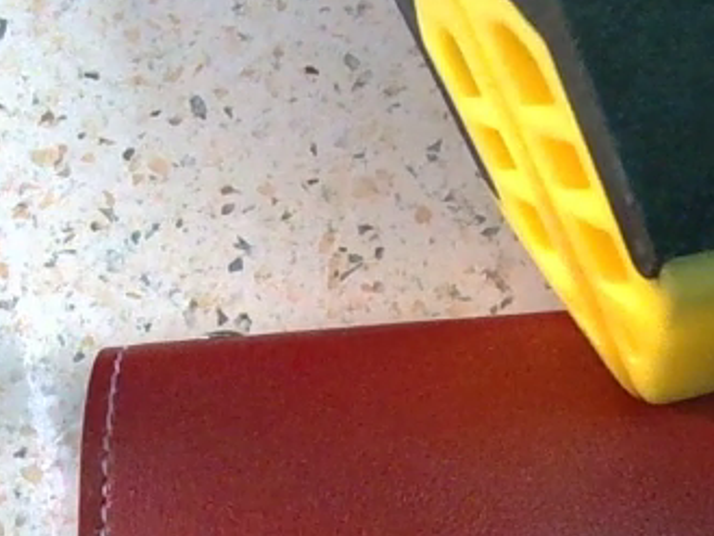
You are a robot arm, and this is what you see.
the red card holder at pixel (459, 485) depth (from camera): 11.8 centimeters
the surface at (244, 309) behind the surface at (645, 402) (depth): 2.0 centimeters
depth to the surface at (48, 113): 15.5 centimeters
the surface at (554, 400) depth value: 12.1 centimeters
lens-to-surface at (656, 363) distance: 9.7 centimeters
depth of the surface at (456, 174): 14.4 centimeters
